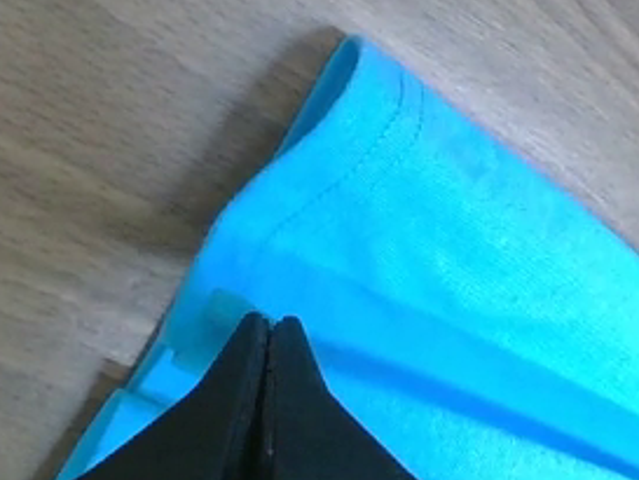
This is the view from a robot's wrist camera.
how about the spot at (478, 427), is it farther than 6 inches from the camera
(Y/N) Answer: Y
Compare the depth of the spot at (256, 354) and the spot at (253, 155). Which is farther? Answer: the spot at (253, 155)
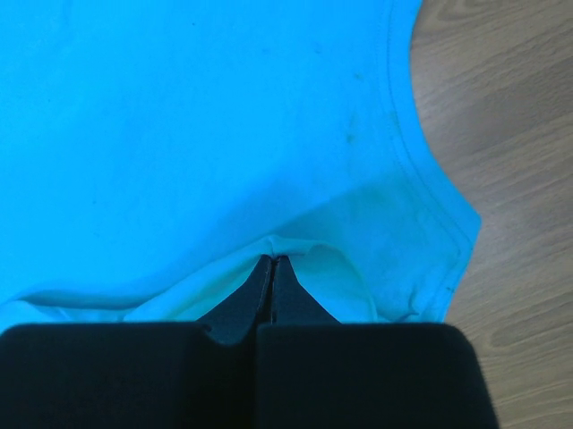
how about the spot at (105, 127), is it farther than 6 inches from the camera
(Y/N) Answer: Y
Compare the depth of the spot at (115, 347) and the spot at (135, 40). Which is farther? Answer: the spot at (135, 40)
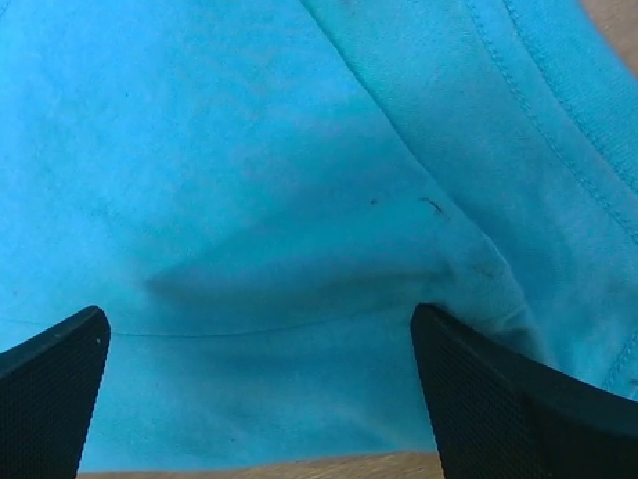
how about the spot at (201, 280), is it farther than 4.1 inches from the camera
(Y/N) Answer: Y
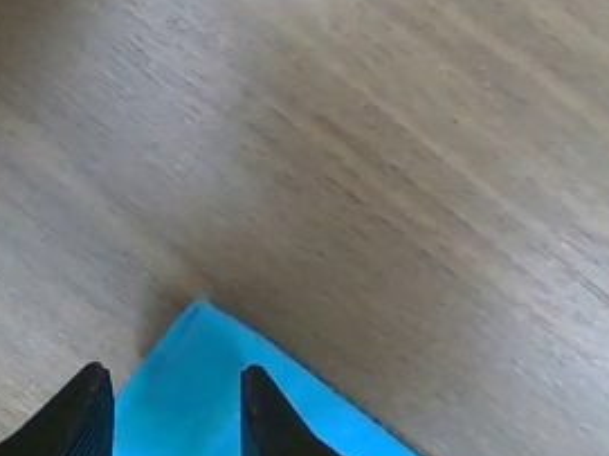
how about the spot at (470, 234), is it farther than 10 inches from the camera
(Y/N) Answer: N
